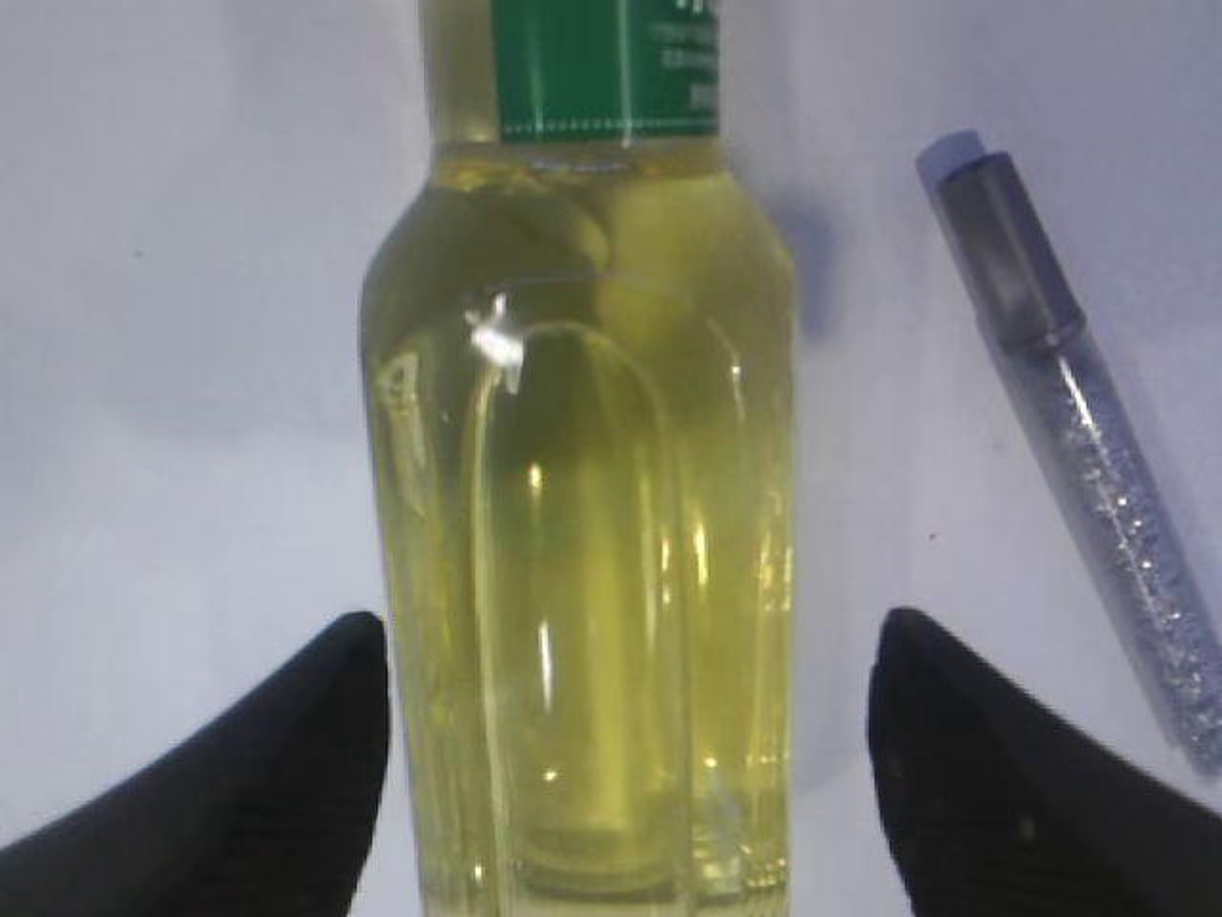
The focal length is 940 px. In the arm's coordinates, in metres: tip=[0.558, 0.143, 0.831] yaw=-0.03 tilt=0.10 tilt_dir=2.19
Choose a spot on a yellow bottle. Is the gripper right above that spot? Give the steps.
Yellow bottle: at (583, 575)
Where the gripper would land: (644, 496)
Offset right in the picture ≈ -0.006 m
Offset up in the picture ≈ 0.010 m (measured parallel to the ground, though from here the point appears below the landing spot)
Picture right, in the arm's axes = (cos(yaw), sin(yaw)) = (cos(-0.03), sin(-0.03)) = (1.000, -0.030)
Picture up, in the arm's axes = (-sin(yaw), cos(yaw)) = (0.030, 1.000)
Move = offset right * picture right + offset up * picture up = -0.006 * (1.000, -0.030) + 0.010 * (0.030, 1.000) = (-0.006, 0.010) m
Goal = tip + move = (0.558, 0.143) + (-0.006, 0.010) = (0.552, 0.153) m
Distance to move = sqrt((-0.006)^2 + 0.010^2) = 0.012 m
Lined up (within 0.02 m)? 0.012 < 0.02, so yes
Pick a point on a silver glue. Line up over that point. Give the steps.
Silver glue: at (1098, 449)
Where the gripper would land: (644, 496)
Offset right in the picture ≈ 0.079 m
Offset up in the picture ≈ 0.015 m
Picture right, in the arm's axes = (cos(yaw), sin(yaw)) = (cos(-0.03), sin(-0.03)) = (1.000, -0.030)
Picture up, in the arm's axes = (-sin(yaw), cos(yaw)) = (0.030, 1.000)
Move = offset right * picture right + offset up * picture up = 0.079 * (1.000, -0.030) + 0.015 * (0.030, 1.000) = (0.079, 0.013) m
Goal = tip + move = (0.558, 0.143) + (0.079, 0.013) = (0.637, 0.156) m
Distance to move = sqrt(0.079^2 + 0.013^2) = 0.080 m
Lined up before moving (within 0.02 m)? 0.080 >= 0.02, so no
